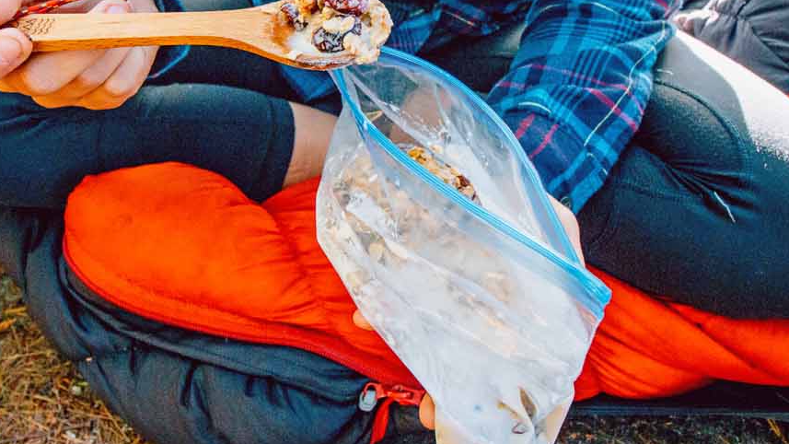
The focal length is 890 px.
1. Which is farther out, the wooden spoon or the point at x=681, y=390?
Depth comparison of the wooden spoon and the point at x=681, y=390: the farther is the point at x=681, y=390.
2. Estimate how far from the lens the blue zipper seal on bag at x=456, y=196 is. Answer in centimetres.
The camera sees the blue zipper seal on bag at x=456, y=196 at a depth of 33.1 cm.
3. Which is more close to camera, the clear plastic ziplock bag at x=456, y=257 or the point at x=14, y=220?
Of the clear plastic ziplock bag at x=456, y=257 and the point at x=14, y=220, the shallower in depth is the clear plastic ziplock bag at x=456, y=257.
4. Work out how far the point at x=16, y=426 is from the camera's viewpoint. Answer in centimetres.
In camera coordinates, the point at x=16, y=426 has a depth of 50.6 cm.
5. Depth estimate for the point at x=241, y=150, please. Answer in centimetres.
The distance from the camera to the point at x=241, y=150 is 51.3 cm.
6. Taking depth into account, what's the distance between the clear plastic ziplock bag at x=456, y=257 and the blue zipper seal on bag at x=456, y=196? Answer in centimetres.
The vector from the clear plastic ziplock bag at x=456, y=257 to the blue zipper seal on bag at x=456, y=196 has a length of 4.6 cm.
